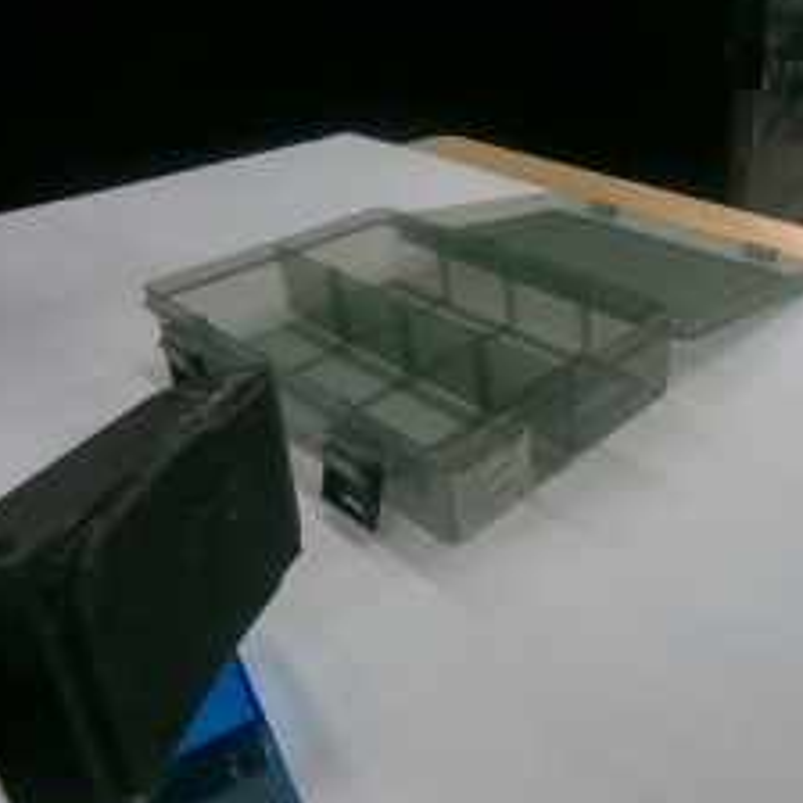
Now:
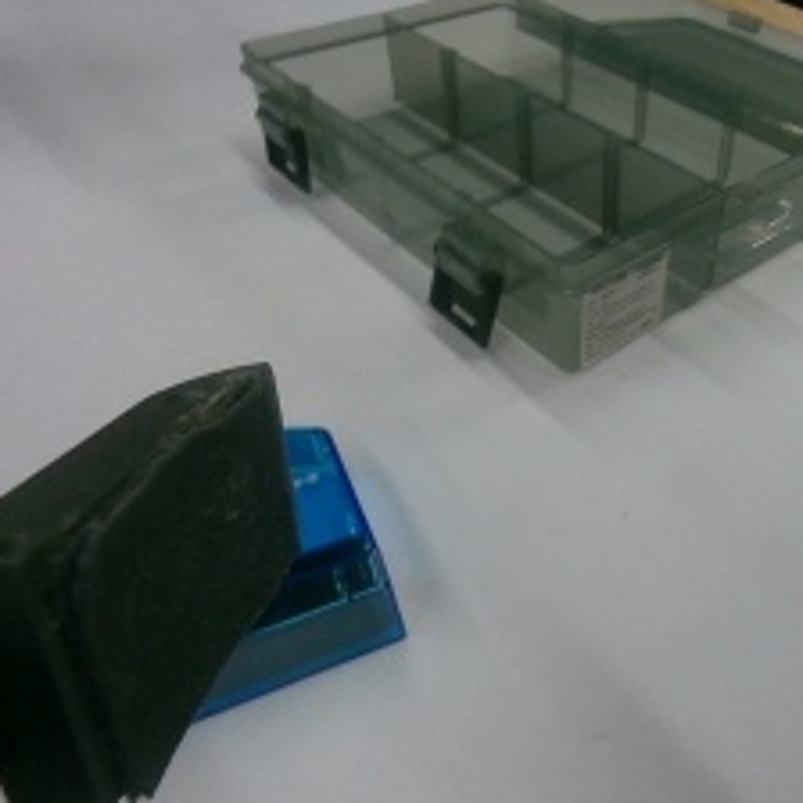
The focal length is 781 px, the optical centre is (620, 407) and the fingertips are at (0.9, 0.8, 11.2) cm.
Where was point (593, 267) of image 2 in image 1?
[460, 449]
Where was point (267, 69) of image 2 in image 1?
[167, 304]
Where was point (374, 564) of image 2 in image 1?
[267, 746]
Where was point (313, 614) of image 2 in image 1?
[210, 801]
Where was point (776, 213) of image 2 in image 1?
[625, 381]
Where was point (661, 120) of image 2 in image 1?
[529, 304]
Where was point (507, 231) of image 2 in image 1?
[381, 428]
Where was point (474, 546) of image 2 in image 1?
[365, 716]
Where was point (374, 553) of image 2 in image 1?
[267, 736]
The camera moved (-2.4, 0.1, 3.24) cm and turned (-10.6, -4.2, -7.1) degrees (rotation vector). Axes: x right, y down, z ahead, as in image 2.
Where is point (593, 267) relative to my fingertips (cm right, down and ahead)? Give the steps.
Same point in image 1: (460, 449)
Lens distortion: small
Without the rotation = (460, 449) rotated by (10.6, 4.2, 7.1) degrees = (523, 288)
Parallax in x = 523 - 593 = -70 px
Pixels from centre = 523 - 620 = -97 px
Depth = (focal length * move right - pixels from centre * move ahead) / parallax = (781 * (-2.4) - (-97) * 3.24) / (-70) = (-1874.4 - (-314.28)) / (-70) = -1560.12 / (-70) = 22.3 cm
Right of the camera = (x - centre x) * depth / focal length = (593 - 620) * 22.3 / 781 = -0.8 cm
Down from the camera = (y - centre y) * depth / focal length = (267 - 407) * 22.3 / 781 = -4.0 cm
From the fingertips = (right, down, depth) - fingertips = (-0.8, -4.0, 22.3) - (0.9, 0.8, 11.2) = (-1.7, -4.8, 11.1) cm
Between the fingers? no
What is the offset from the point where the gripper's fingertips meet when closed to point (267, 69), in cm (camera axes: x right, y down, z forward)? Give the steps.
Same point in image 1: (167, 304)
Lens distortion: small
Without the rotation = (167, 304) rotated by (10.6, 4.2, 7.1) degrees = (246, 106)
Parallax in y = 106 - 69 = 37 px
Pixels from centre = 106 - 407 = -301 px
Depth = (focal length * move down - pixels from centre * move ahead) / parallax = (781 * 0.1 - (-301) * 3.24) / 37 = (78.1 - (-975.24)) / 37 = 1053.34 / 37 = 28.5 cm
Right of the camera: about -13.0 cm
Down from the camera: about -12.4 cm
From the fingertips = (right, down, depth) - fingertips = (-13.0, -12.4, 28.5) - (0.9, 0.8, 11.2) = (-13.9, -13.2, 17.3) cm
Between the fingers? no
